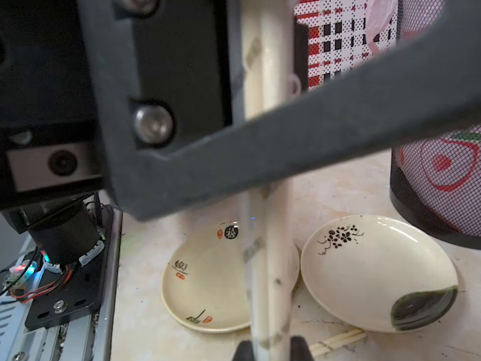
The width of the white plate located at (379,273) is 15.3 centimeters.
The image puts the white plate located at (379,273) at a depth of 32.2 centimeters.
